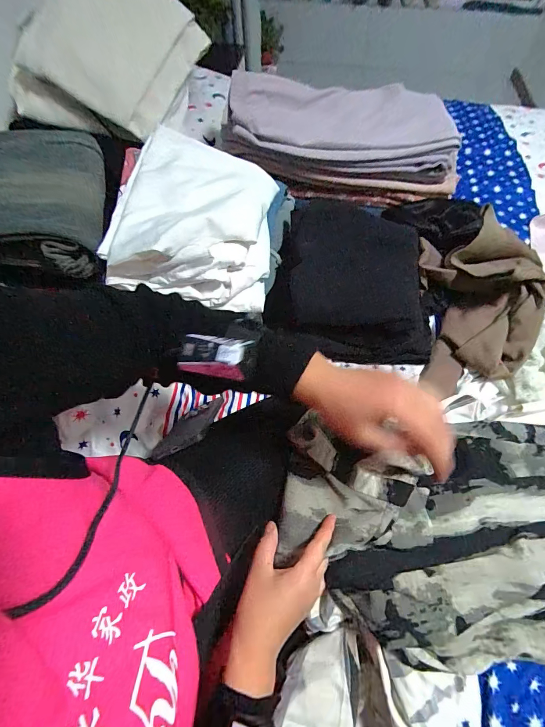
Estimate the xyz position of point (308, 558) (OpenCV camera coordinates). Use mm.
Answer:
(35, 193, 343)

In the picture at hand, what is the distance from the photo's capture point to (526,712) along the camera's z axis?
1.312ft

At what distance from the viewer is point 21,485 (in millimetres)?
197

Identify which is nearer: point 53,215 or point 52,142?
point 53,215

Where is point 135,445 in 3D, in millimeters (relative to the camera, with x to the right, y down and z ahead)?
(-217, 130, 551)

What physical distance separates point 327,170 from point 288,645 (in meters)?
0.81

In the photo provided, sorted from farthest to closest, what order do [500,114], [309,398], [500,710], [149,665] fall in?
1. [500,114]
2. [500,710]
3. [309,398]
4. [149,665]

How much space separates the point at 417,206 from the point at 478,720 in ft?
2.65

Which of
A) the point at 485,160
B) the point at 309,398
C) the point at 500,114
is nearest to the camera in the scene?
the point at 309,398

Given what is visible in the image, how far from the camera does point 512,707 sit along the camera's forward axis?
0.40 m

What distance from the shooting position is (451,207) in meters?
0.71

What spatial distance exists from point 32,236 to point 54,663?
0.50 meters

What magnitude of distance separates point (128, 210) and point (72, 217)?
8.0 centimetres

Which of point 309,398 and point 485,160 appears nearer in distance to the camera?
point 309,398

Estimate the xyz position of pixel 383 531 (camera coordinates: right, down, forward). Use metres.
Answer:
(0.120, 0.182, 0.376)

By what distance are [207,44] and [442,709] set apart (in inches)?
44.91

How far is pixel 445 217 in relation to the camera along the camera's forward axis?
0.71 meters

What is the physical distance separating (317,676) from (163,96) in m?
1.15

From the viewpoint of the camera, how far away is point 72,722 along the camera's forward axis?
17.4 cm

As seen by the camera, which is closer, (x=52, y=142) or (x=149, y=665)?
(x=149, y=665)

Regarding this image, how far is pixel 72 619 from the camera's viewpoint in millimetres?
195

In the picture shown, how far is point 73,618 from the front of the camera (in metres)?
0.20

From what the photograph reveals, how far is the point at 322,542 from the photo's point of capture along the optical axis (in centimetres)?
35.6
